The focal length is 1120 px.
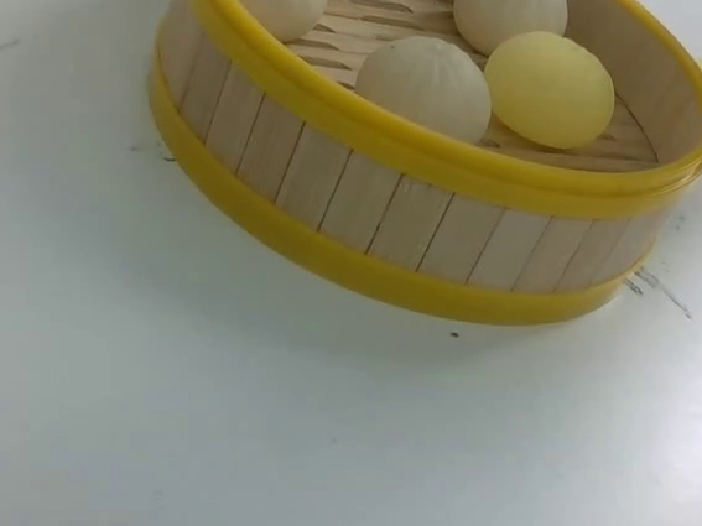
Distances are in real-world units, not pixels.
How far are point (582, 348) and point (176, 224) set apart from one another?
15.3 centimetres

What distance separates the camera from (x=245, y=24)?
0.367 metres

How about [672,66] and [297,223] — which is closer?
[297,223]

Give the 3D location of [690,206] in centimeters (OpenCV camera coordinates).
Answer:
(15.7, -2.6, 51.9)

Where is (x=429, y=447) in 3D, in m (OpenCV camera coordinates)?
(0.024, 0.057, 0.342)

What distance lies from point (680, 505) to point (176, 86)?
0.227 meters

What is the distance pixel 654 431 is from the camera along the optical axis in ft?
1.266

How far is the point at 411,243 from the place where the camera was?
375 mm

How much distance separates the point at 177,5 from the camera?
40.5 centimetres

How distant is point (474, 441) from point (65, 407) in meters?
0.126

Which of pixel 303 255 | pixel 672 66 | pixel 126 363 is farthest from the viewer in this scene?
pixel 672 66

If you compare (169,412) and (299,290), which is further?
(299,290)

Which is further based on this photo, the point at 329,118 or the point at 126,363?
the point at 329,118

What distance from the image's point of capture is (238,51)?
1.203 ft

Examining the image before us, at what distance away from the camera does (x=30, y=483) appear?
28.4 centimetres

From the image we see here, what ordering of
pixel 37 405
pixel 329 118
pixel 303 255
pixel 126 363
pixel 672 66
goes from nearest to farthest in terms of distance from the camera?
pixel 37 405, pixel 126 363, pixel 329 118, pixel 303 255, pixel 672 66

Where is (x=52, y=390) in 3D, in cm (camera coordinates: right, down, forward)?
(-8.2, 3.5, 30.9)

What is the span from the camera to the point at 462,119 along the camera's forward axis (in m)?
0.397

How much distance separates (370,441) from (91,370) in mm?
85

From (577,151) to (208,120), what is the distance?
0.526 ft

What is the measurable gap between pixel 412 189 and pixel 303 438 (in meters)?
0.089

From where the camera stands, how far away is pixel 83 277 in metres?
0.346

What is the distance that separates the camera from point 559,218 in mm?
372
